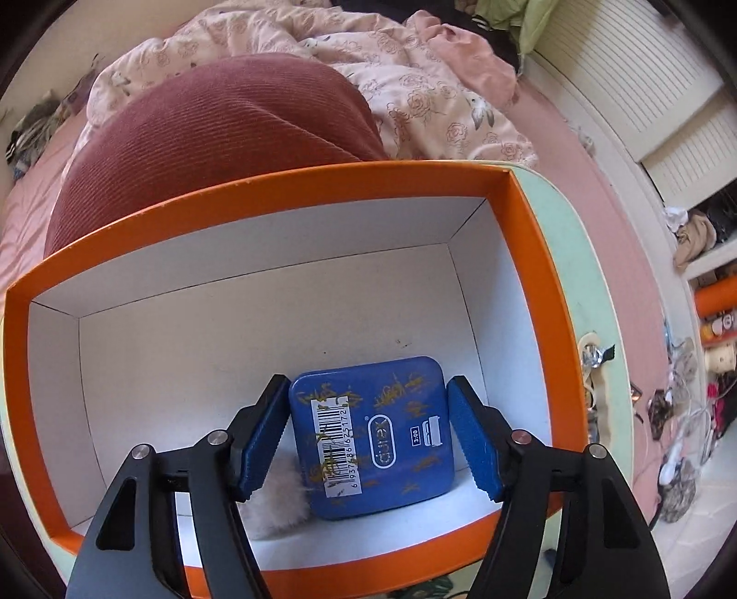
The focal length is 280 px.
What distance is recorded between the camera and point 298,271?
137mm

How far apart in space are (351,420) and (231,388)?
0.062 meters

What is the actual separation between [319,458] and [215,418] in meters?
0.058

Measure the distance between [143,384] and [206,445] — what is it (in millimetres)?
91

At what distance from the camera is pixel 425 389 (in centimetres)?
11.5

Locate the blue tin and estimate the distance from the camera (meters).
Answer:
(373, 438), 0.109 meters

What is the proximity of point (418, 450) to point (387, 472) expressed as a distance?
0.016 metres

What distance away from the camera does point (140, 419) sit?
0.114 metres

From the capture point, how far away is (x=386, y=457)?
0.109 metres

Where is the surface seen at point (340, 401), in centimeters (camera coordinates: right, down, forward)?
(-1.1, 3.2, 10.9)

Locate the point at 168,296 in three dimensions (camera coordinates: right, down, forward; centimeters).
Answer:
(-10.8, -1.4, 12.5)

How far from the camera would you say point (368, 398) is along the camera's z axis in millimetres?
111

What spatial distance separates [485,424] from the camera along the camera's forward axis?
8.2cm

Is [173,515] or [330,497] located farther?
[330,497]

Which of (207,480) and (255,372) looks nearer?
(207,480)

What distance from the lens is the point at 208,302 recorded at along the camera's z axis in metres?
0.128

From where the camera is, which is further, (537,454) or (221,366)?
(221,366)

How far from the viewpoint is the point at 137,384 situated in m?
0.117

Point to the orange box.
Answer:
[295,194]
